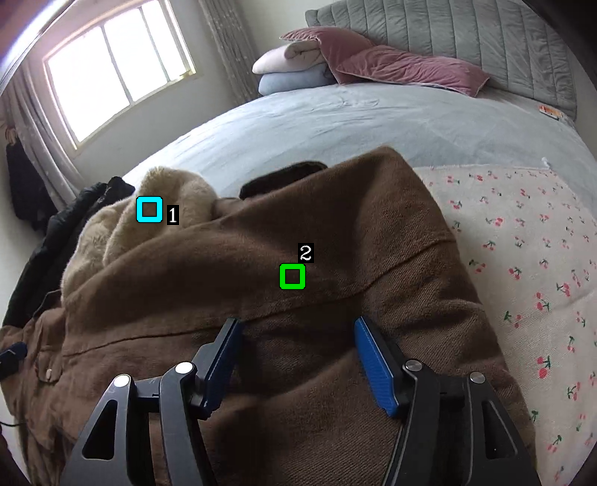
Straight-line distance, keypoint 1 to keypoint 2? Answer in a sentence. The distance is about 7.1 in.
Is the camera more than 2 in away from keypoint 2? yes
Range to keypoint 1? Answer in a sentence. I'd say 8.0 in.
